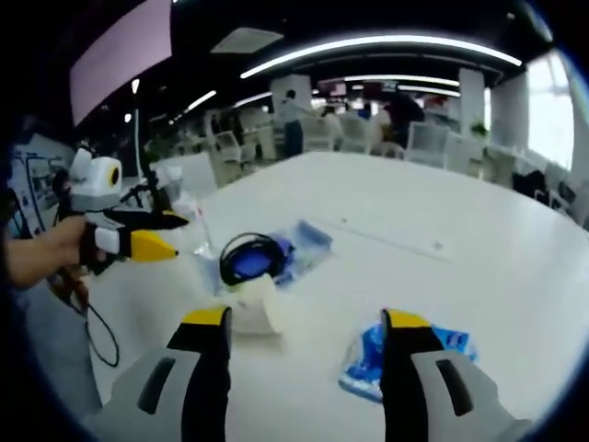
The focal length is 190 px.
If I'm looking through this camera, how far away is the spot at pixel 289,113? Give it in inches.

118.1 inches

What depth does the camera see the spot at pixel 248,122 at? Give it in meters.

4.815 meters

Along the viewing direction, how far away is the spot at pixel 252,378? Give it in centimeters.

15.9 centimeters

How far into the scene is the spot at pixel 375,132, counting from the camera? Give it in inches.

87.7 inches

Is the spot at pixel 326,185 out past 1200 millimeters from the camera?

no

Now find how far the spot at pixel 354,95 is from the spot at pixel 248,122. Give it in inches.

127.9 inches

